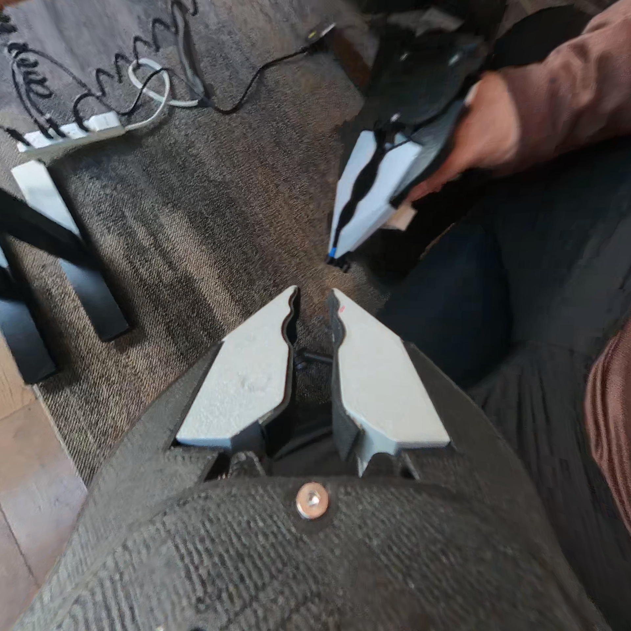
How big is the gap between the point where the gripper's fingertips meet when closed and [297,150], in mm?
875

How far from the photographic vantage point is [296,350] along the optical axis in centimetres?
75.0

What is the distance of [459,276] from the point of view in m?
0.34

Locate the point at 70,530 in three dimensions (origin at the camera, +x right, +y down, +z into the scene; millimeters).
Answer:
(-580, 509, 626)

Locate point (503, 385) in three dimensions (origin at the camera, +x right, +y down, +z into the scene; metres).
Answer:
(0.214, 0.079, 0.301)

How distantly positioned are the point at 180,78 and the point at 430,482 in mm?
1226

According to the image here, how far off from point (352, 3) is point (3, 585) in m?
1.16

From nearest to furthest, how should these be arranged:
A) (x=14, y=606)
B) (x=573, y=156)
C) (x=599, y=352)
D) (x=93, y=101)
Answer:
1. (x=599, y=352)
2. (x=573, y=156)
3. (x=14, y=606)
4. (x=93, y=101)

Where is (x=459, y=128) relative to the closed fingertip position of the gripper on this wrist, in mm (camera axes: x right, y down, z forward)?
(104, -120, 40)

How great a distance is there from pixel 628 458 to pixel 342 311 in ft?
0.99

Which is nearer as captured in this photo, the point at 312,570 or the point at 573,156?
the point at 312,570

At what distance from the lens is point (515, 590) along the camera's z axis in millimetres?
40

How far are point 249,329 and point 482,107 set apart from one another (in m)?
0.23

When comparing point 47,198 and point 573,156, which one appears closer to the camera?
point 573,156

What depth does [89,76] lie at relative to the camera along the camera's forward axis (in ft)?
2.73

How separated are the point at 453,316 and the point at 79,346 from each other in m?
0.88

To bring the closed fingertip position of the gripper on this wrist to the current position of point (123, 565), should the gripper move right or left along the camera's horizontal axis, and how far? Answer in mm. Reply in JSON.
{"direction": "left", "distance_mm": 30}

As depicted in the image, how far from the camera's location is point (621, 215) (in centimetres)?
25.7

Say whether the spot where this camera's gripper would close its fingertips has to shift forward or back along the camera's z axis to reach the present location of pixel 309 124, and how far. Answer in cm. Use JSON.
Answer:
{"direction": "forward", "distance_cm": 72.3}

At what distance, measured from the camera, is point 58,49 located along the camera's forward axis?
0.84m

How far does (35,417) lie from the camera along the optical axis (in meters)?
0.66

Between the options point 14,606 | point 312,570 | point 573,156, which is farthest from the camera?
point 14,606

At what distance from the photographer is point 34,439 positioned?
0.65 m

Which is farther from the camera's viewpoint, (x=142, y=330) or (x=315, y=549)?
(x=142, y=330)

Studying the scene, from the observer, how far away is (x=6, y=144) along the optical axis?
2.522ft

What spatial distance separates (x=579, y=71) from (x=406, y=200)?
139 millimetres

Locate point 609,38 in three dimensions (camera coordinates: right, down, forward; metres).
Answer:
(0.199, -0.187, 0.179)
